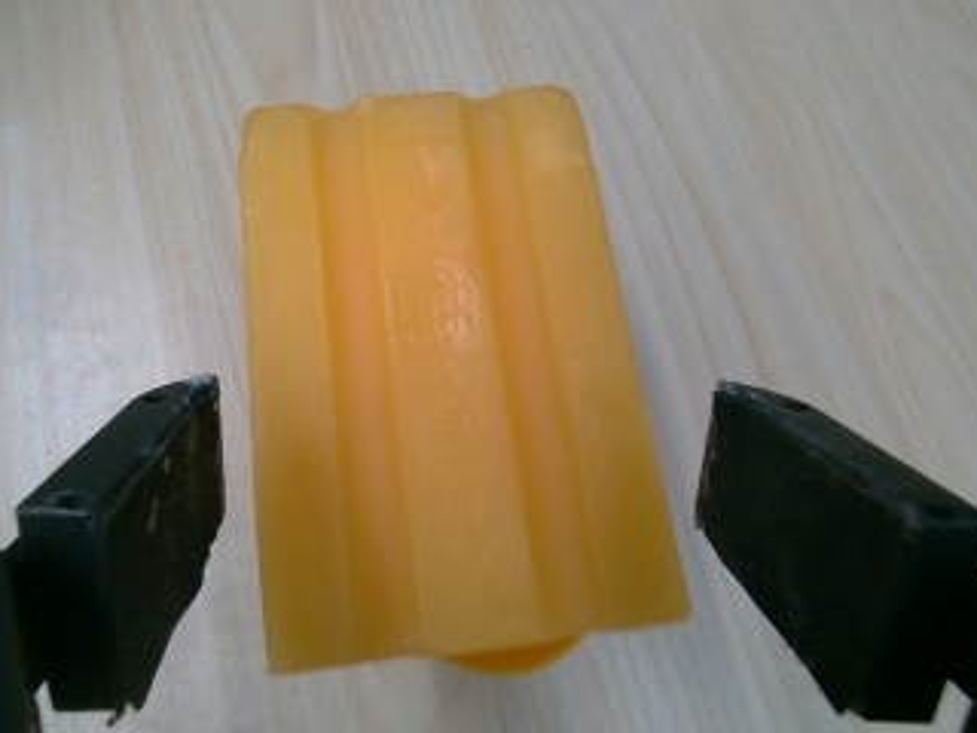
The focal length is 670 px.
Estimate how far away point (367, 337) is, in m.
0.125
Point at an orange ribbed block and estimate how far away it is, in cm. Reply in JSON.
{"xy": [465, 542], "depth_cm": 11.5}
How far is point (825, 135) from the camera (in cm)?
24.0
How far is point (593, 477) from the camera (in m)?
0.118
